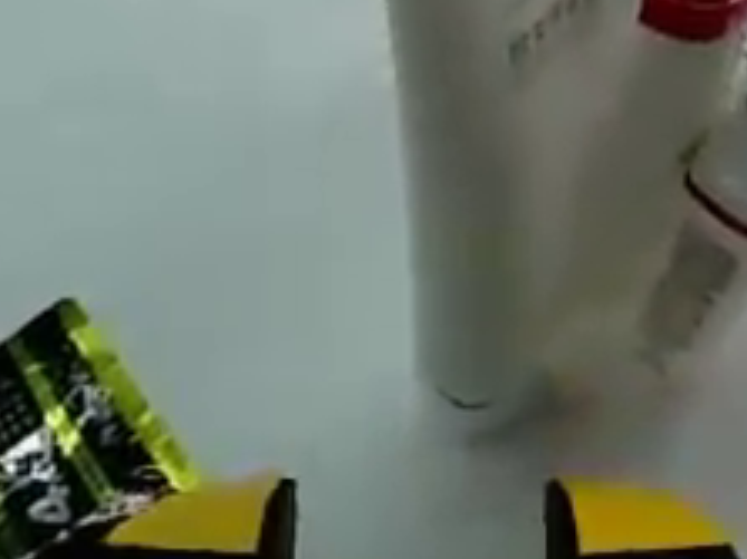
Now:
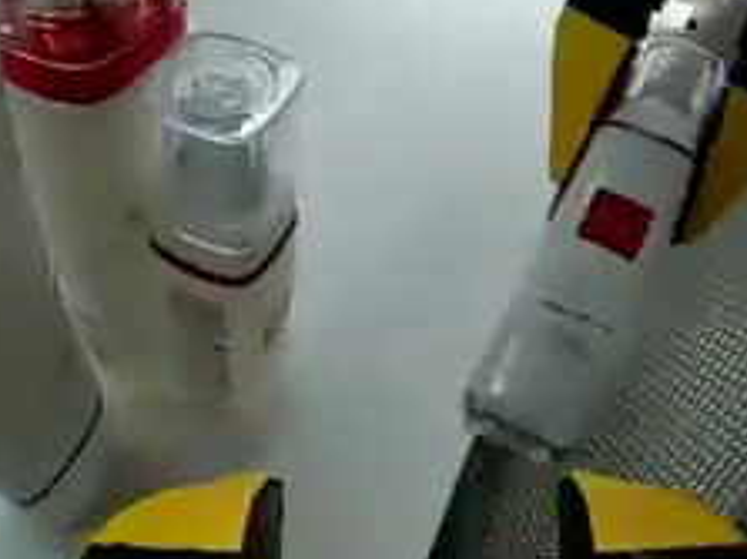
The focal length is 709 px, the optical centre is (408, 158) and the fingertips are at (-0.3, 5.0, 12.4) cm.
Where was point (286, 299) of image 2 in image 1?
out of view
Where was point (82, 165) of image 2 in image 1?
[658, 96]
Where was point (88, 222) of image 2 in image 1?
[637, 152]
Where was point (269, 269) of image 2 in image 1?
out of view
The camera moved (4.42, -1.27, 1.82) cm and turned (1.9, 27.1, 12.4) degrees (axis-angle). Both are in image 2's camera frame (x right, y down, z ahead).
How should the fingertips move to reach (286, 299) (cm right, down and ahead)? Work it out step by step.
In image 1: out of view, so can't triangulate
Estimated depth ≈ 17.4 cm
Right of the camera ≈ -3.1 cm
Down from the camera ≈ 3.6 cm
From the fingertips = (right, down, depth) - fingertips = (-3.1, 3.6, 17.4) - (-0.3, 5.0, 12.4) = (-2.8, -1.4, 5.0) cm
Between the fingers? no
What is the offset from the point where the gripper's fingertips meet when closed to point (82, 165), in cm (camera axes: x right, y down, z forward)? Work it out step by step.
In image 1: (658, 96)
Lens distortion: too large to triangulate
Estimated depth ≈ 13.1 cm
Right of the camera ≈ -6.5 cm
Down from the camera ≈ 0.1 cm
From the fingertips = (right, down, depth) - fingertips = (-6.5, 0.1, 13.1) - (-0.3, 5.0, 12.4) = (-6.2, -4.9, 0.7) cm
Between the fingers? no
